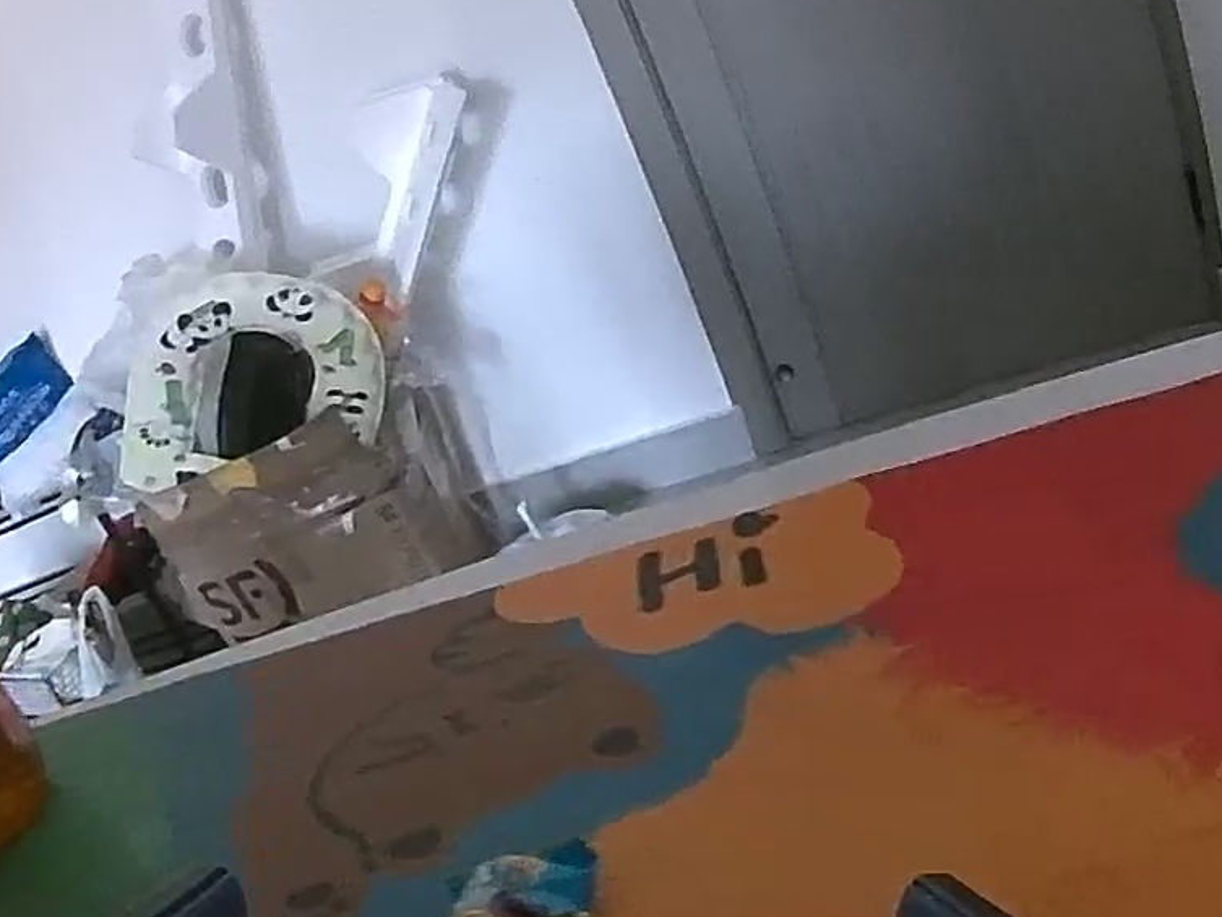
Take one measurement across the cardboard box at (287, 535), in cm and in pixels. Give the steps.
Physical size ≈ 42.6 cm
Opposite edges: (174, 584), (426, 476)
Apparent size = √((426 − 174)² + (584 − 476)²) = 274 px
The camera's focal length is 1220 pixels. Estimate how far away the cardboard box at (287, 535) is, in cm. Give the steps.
Distance from the camera = focal length × physical size / apparent size = 1220 × 42.6 / 274 = 189.7 cm
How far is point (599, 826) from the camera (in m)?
0.353
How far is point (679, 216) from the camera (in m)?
1.777
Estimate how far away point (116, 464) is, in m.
1.717
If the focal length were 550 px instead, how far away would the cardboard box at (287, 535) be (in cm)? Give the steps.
Distance from the camera = focal length × physical size / apparent size = 550 × 42.6 / 274 = 85.5 cm
